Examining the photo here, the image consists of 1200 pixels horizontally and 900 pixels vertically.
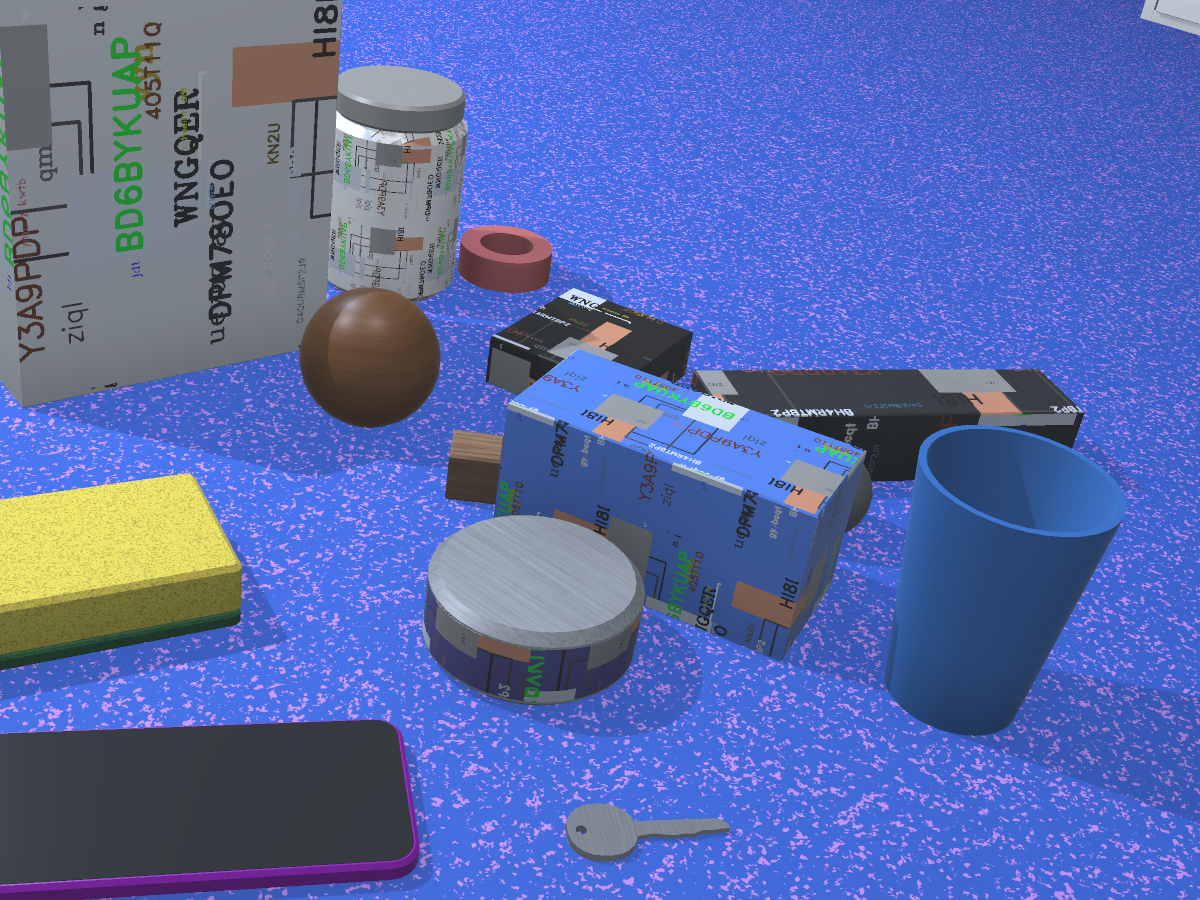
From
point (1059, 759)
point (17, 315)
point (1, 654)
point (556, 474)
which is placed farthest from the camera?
point (17, 315)

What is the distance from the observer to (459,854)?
0.496 metres

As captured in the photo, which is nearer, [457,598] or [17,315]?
[457,598]

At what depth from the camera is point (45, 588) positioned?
1.770ft

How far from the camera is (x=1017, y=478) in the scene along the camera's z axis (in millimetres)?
596

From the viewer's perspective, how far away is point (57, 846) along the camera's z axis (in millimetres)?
465

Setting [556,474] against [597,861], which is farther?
[556,474]

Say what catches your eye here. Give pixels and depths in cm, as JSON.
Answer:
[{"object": "block", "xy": [474, 467], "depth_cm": 67.0}, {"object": "ball", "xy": [369, 357], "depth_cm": 68.1}]

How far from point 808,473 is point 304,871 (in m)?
0.252

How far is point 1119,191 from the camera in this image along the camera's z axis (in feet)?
3.957

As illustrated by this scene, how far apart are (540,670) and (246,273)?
0.956 feet

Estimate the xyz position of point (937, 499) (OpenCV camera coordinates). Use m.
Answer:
(0.123, 0.018, 0.544)

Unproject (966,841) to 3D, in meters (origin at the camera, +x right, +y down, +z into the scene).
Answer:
(0.131, 0.140, 0.536)

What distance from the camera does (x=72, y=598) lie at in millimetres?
539

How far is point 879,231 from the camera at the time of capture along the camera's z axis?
105.1 cm

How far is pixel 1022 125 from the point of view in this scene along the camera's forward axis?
1.329m

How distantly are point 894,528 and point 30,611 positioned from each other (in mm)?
388

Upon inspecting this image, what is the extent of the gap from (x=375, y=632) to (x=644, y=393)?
0.501 ft
